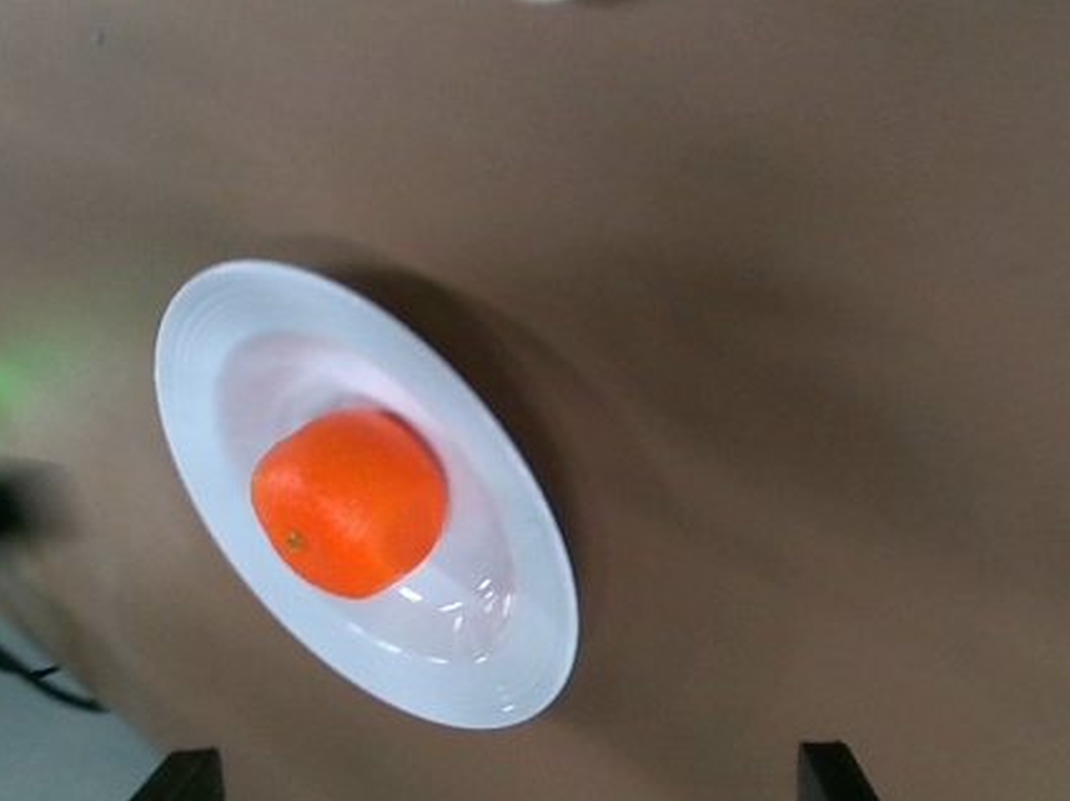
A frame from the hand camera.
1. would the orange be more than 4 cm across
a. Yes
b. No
a
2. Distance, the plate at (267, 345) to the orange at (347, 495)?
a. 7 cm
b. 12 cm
a
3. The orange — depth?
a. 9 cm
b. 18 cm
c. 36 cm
c
